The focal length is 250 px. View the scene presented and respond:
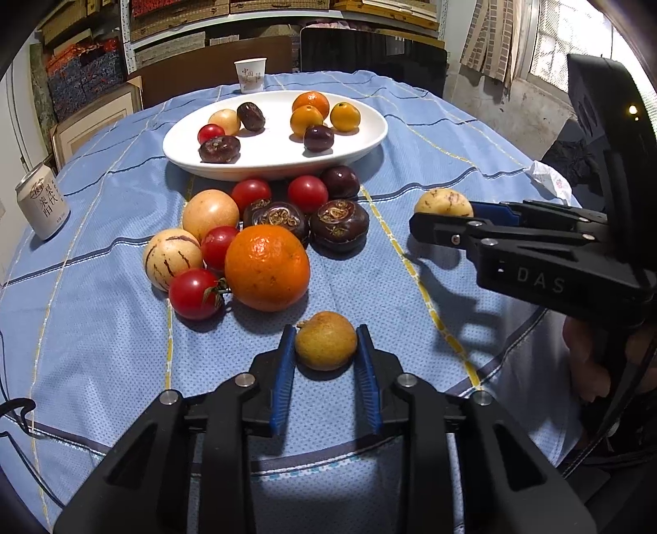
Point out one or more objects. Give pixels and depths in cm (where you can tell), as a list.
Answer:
- drink can (42, 206)
- paper cup (250, 76): 41.6 cm
- white oval plate (270, 158)
- small brownish-yellow fruit (326, 339): 10.7 cm

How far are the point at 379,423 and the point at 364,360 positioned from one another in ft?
0.110

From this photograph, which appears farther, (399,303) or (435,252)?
(435,252)

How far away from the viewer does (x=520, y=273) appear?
0.072 m

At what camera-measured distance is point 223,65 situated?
0.896m

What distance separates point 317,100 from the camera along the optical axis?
0.252 m

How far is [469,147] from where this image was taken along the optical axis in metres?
0.301

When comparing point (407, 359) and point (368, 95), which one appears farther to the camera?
point (368, 95)

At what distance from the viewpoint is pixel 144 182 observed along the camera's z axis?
0.222 metres

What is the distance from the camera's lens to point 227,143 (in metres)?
0.210

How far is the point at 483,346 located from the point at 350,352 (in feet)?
0.269

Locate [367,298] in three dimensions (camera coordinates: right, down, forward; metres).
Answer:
(0.025, 0.016, 0.147)

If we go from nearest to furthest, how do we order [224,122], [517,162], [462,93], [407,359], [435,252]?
[407,359]
[435,252]
[224,122]
[517,162]
[462,93]

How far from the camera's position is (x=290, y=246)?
0.122 metres

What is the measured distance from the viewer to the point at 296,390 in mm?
113

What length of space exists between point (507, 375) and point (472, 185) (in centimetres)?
20.0

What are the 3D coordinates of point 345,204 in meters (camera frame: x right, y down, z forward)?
(0.014, -0.045, 0.167)

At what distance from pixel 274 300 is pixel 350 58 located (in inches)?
69.37
